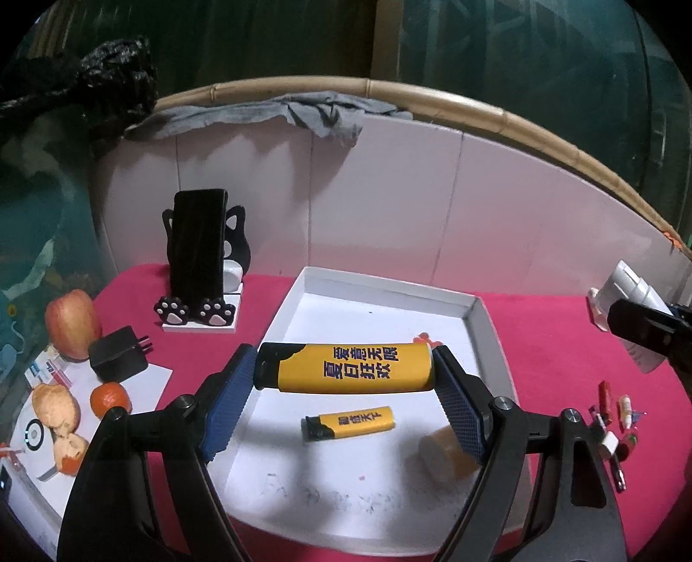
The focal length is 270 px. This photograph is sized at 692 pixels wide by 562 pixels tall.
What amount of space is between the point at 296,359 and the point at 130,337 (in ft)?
0.769

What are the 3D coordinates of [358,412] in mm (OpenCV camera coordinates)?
(14, 115, 215)

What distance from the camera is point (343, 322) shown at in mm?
330

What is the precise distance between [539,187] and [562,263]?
0.181m

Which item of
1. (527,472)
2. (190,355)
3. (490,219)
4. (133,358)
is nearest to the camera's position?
(527,472)

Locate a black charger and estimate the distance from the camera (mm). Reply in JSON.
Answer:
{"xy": [118, 354], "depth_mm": 193}

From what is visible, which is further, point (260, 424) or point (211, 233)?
point (211, 233)

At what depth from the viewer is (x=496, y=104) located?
0.407m

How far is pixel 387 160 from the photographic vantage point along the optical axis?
311 millimetres

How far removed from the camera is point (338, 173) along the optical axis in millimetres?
320

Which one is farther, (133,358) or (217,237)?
(217,237)

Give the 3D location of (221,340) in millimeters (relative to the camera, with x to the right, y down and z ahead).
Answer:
(-140, 67, 282)

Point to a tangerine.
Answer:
(110, 399)

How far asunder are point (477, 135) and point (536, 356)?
1.097 feet

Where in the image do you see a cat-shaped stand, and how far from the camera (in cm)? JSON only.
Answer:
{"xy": [233, 241], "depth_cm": 32.4}

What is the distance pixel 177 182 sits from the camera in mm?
310

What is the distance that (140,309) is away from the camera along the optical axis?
0.294 meters

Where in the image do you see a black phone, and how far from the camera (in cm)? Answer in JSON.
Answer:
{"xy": [199, 241], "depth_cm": 28.4}

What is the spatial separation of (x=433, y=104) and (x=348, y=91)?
11.9cm

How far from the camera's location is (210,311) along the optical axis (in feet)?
0.892

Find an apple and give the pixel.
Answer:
[72,324]

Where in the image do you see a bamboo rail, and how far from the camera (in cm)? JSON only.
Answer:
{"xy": [497, 115], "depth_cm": 28.8}

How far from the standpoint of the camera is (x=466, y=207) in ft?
1.128
